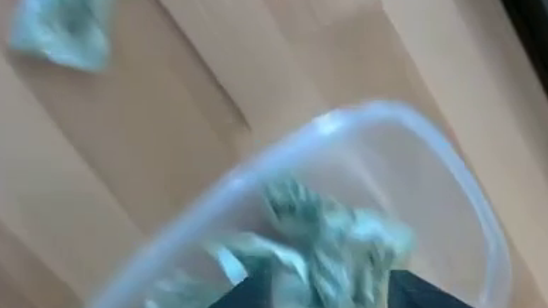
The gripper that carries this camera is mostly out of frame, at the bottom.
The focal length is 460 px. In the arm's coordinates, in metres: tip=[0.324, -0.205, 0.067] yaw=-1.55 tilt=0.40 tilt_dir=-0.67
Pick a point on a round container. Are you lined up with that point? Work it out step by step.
Round container: at (367, 154)
Where the gripper would land: (286, 260)
Gap right in the picture ≈ 0.039 m
Gap up in the picture ≈ 0.039 m
Picture right, in the arm's axes = (cos(yaw), sin(yaw)) = (cos(-1.55), sin(-1.55)) = (0.021, -1.000)
Picture up, in the arm's axes = (-sin(yaw), cos(yaw)) = (1.000, 0.021)
Move = gap right * picture right + gap up * picture up = 0.039 * (0.021, -1.000) + 0.039 * (1.000, 0.021) = (0.040, -0.038) m
Goal = tip + move = (0.324, -0.205) + (0.040, -0.038) = (0.364, -0.243) m
Length of the move = sqrt(0.040^2 + (-0.038)^2) = 0.055 m
Lined up (within 0.02 m)? 0.055 >= 0.02, so no
